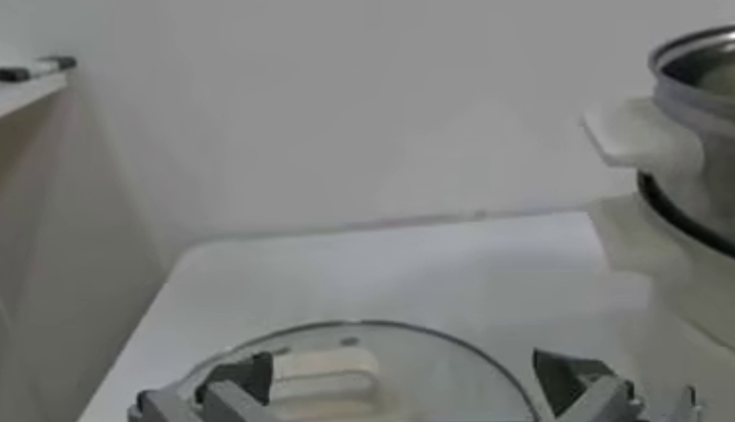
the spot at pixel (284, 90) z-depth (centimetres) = 68.5
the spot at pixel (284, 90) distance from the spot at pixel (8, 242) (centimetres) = 38.2
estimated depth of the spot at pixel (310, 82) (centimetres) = 68.0
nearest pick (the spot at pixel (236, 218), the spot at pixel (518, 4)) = spot at pixel (518, 4)
